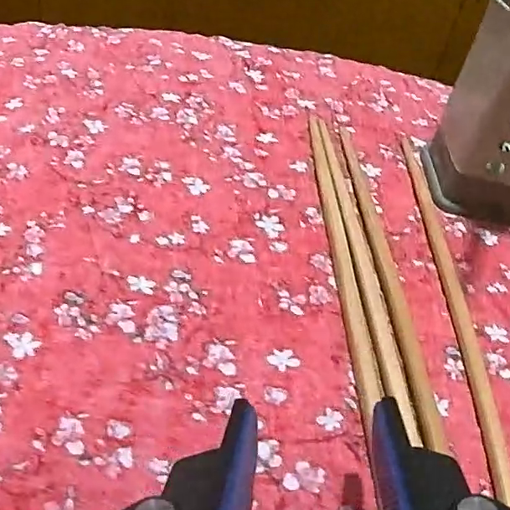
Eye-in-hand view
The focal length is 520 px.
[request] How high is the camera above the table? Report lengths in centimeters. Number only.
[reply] 15
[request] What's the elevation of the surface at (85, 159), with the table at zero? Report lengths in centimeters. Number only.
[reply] 0
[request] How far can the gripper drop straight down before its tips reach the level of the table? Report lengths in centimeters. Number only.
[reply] 3
